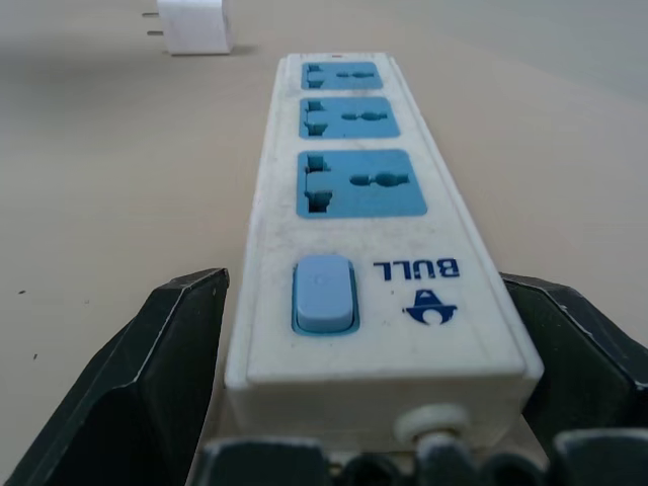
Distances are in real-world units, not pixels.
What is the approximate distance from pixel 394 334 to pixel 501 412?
0.082 feet

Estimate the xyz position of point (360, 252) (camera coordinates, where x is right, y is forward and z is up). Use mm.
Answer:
(9, 84, -2)

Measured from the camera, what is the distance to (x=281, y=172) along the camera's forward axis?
0.357ft

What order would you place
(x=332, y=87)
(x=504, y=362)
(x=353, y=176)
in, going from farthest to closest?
(x=332, y=87) → (x=353, y=176) → (x=504, y=362)

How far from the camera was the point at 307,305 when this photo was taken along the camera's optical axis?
70mm

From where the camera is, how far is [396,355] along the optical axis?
0.07 m

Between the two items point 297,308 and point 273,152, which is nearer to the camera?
point 297,308

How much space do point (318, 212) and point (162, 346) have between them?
0.05m

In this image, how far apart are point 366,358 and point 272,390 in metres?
0.02

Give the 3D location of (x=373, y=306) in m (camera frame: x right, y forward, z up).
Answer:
(0.010, 0.074, -0.012)

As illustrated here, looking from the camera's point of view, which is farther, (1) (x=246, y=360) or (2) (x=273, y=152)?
(2) (x=273, y=152)

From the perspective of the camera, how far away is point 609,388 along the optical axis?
2.37 inches

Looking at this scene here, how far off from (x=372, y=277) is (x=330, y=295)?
0.43 inches

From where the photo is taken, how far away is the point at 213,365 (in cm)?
8.9

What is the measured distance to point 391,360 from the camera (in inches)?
2.62

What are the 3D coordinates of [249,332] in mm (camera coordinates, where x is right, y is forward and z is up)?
(-12, 70, -16)

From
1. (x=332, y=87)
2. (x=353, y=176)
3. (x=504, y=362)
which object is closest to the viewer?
(x=504, y=362)

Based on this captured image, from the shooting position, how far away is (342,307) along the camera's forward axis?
70 millimetres

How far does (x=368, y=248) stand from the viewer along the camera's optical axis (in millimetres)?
84

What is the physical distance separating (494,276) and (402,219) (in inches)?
0.94

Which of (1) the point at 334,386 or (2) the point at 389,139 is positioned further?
(2) the point at 389,139

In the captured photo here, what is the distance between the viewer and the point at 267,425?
7.1 cm

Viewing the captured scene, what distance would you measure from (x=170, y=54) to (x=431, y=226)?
0.24m
